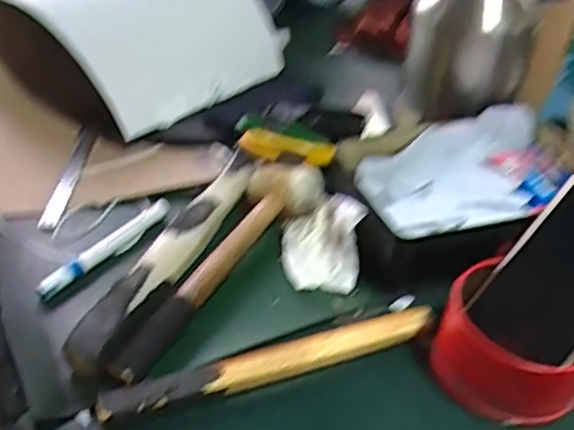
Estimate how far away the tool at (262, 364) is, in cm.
46.7
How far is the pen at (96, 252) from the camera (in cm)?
56.9
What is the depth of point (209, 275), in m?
0.51
